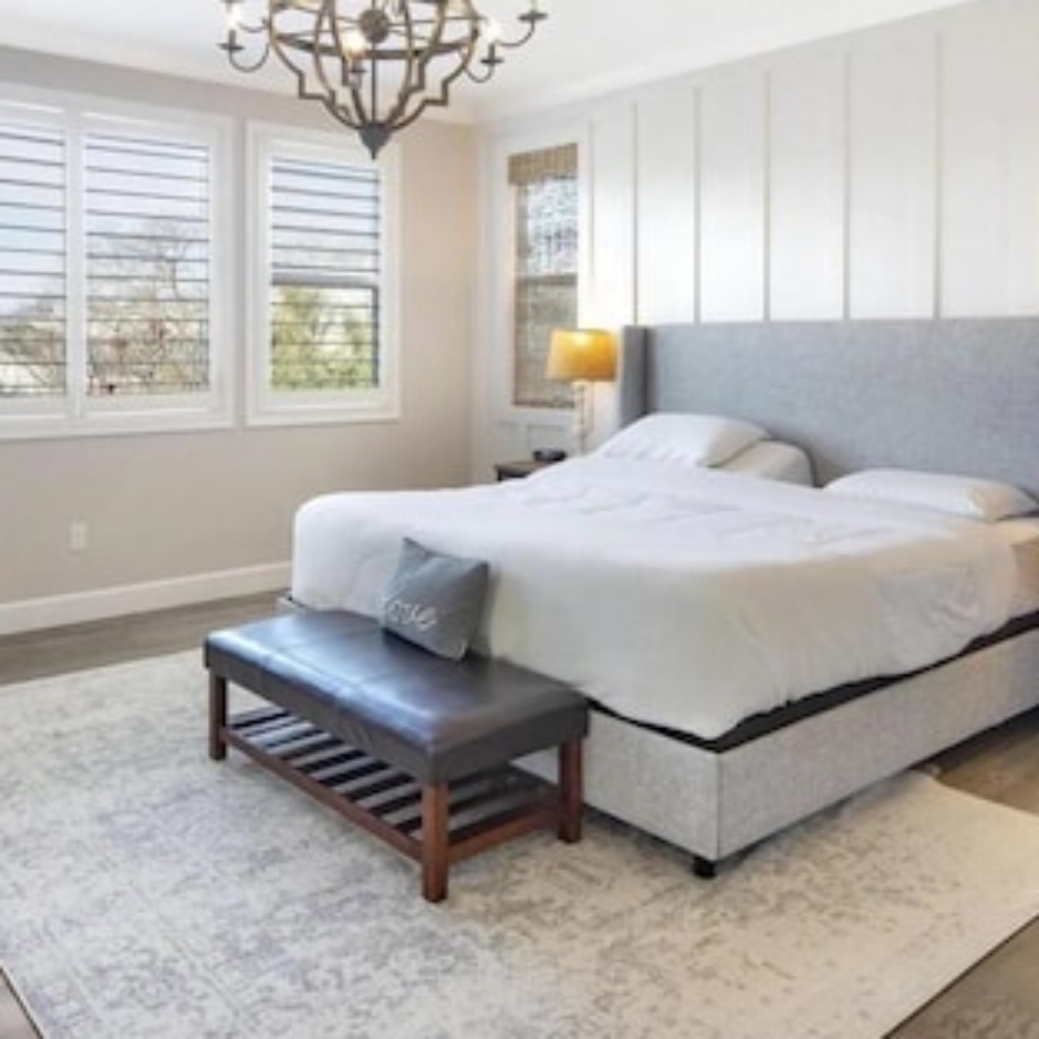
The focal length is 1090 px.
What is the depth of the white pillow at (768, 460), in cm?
450.8
